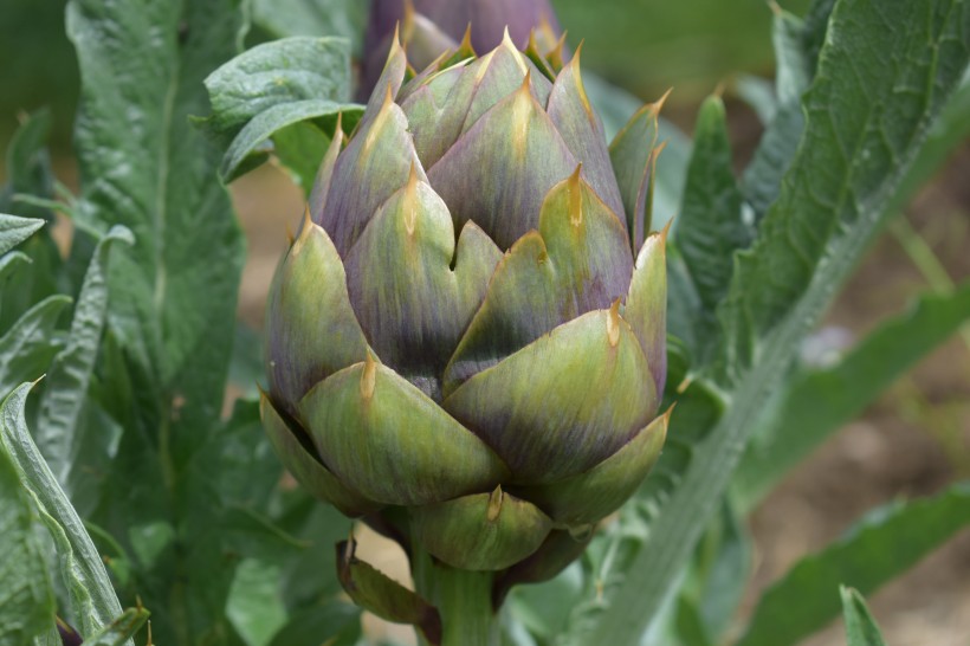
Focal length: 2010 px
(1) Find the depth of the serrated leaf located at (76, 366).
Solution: 0.447 m
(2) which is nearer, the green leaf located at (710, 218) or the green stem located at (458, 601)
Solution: The green stem
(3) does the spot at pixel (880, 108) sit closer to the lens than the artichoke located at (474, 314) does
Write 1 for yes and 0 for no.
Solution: 0
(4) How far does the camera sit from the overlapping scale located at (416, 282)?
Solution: 0.366 m
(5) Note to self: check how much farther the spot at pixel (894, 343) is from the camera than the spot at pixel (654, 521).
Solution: 0.105 m
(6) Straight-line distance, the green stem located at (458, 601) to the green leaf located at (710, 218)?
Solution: 0.126 m
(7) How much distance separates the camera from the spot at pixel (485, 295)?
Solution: 0.366 m
